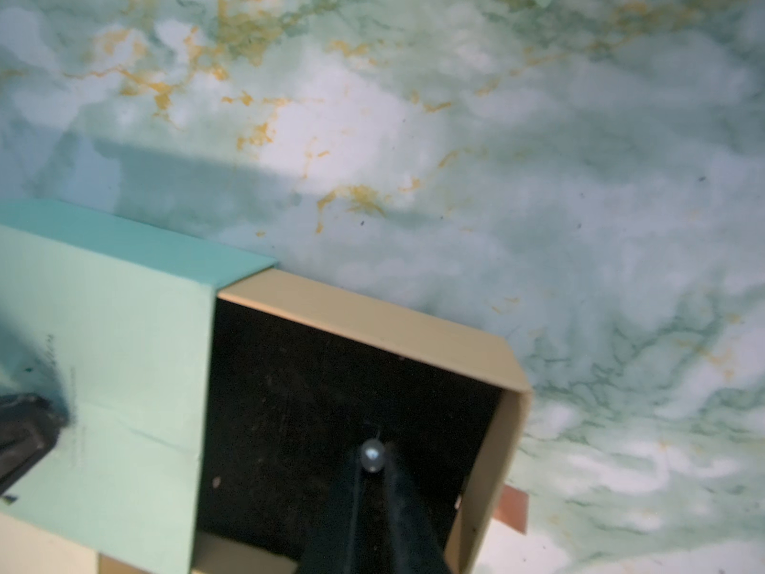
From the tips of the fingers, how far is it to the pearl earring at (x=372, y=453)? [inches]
0.4 in.
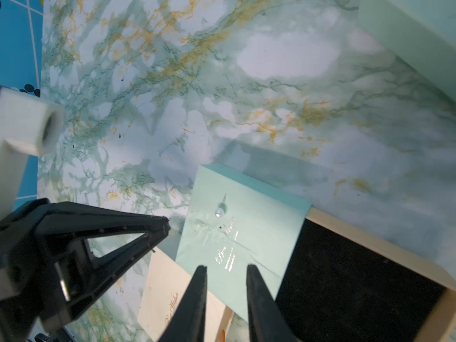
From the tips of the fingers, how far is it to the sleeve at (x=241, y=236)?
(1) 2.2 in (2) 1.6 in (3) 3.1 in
1
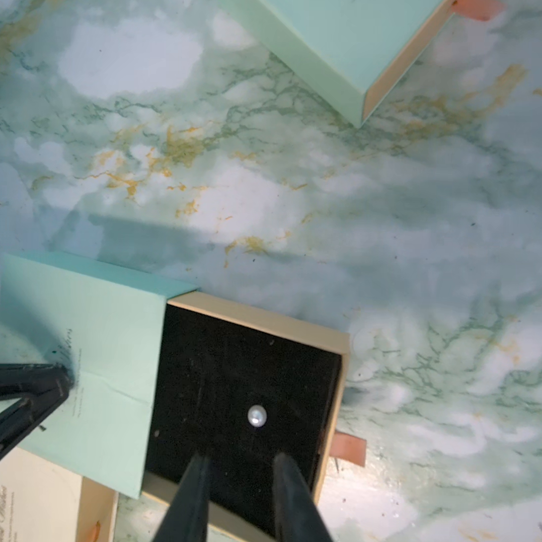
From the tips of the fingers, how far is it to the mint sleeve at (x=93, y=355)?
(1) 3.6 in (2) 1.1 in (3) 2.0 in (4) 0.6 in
1
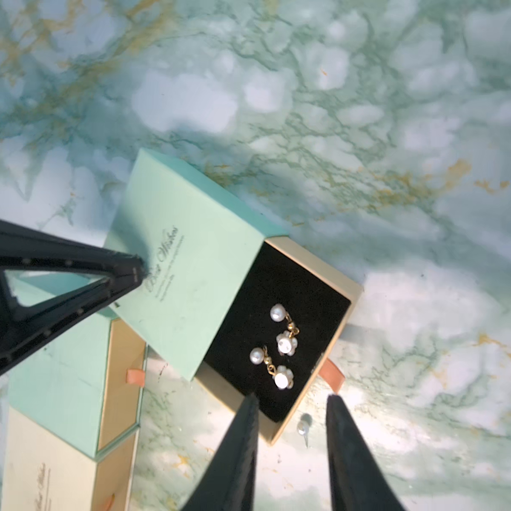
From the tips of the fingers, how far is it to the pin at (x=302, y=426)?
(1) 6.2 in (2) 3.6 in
2
